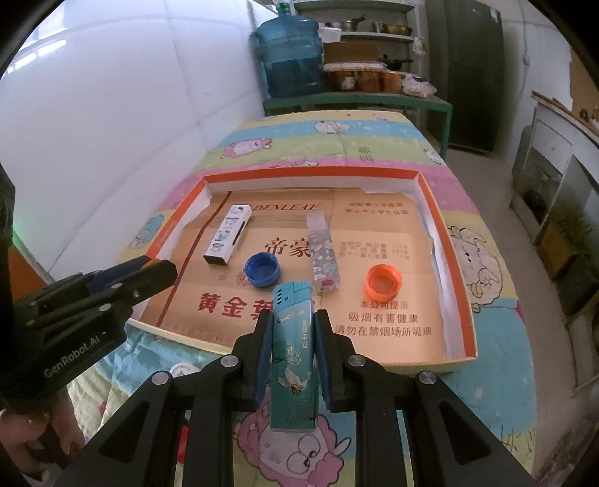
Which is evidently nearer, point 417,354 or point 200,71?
point 417,354

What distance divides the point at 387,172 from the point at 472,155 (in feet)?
6.356

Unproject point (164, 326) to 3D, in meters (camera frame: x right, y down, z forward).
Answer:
(-0.122, 0.065, 0.185)

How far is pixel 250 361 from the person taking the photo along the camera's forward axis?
0.080 meters

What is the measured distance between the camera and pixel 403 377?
0.070 m

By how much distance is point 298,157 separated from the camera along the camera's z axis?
367 mm

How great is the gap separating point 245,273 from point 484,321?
215 millimetres

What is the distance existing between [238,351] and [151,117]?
0.434 m

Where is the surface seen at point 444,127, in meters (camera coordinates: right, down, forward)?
(0.640, -0.553, 0.723)

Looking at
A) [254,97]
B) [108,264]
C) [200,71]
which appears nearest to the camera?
[108,264]

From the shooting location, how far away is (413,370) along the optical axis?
0.387 feet

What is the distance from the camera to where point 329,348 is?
0.289ft

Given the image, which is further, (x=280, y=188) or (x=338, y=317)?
(x=280, y=188)

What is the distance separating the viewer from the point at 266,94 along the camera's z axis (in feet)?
2.714

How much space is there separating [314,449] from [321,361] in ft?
0.277

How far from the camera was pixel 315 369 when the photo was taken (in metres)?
0.102

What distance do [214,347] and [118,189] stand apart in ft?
0.982

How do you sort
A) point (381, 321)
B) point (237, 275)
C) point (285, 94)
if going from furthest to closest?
point (285, 94)
point (237, 275)
point (381, 321)

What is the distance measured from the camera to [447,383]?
0.121 m

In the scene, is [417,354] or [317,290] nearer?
[417,354]

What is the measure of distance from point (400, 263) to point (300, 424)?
6.25 inches

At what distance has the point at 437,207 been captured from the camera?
194mm

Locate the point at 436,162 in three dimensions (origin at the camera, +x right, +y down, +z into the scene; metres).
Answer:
(0.243, -0.162, 0.321)
